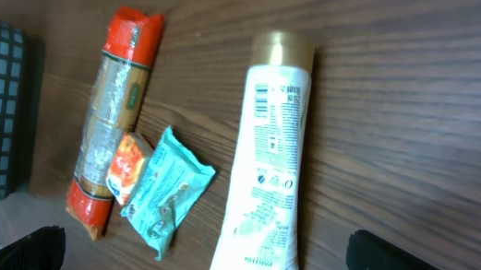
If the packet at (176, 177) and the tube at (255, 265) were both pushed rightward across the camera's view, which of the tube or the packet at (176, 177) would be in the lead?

the tube

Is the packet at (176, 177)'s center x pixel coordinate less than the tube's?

yes

